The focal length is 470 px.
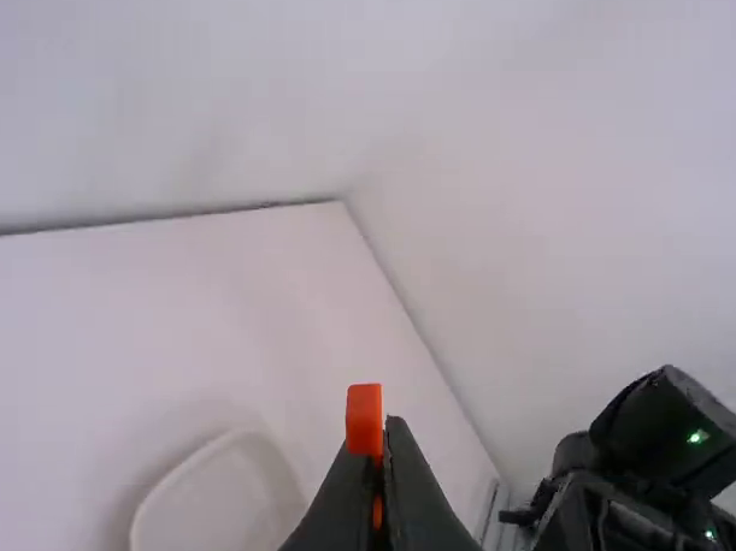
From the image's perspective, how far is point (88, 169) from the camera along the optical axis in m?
0.434

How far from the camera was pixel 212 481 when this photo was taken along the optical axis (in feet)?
1.525

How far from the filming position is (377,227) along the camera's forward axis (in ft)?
3.342

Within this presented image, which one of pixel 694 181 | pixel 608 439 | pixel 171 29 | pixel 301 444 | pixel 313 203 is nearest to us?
pixel 608 439

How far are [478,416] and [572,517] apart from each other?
819 millimetres

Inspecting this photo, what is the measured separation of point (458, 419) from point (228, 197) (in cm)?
63.7

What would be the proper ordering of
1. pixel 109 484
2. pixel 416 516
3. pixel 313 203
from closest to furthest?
pixel 416 516, pixel 109 484, pixel 313 203

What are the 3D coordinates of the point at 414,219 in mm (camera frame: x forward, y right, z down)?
(981, 98, -117)

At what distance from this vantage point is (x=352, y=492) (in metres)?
0.065

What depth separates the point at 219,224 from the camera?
666mm

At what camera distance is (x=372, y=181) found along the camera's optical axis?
1001 mm

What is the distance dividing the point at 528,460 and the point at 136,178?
89.2 centimetres

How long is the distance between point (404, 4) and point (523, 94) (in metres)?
0.450

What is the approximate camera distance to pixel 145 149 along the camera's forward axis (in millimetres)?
458

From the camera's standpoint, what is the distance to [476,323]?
967 mm

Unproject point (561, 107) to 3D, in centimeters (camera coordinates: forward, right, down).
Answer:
(83.3, 34.8, -30.2)

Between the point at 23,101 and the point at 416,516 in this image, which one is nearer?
the point at 416,516

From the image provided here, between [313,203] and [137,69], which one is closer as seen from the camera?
[137,69]

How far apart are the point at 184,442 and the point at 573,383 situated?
735 millimetres

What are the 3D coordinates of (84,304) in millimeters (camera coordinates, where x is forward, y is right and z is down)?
(452, -272, 28)

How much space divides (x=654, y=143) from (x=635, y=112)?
0.206ft

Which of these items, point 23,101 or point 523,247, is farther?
point 523,247

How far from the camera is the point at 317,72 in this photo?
20.11 inches
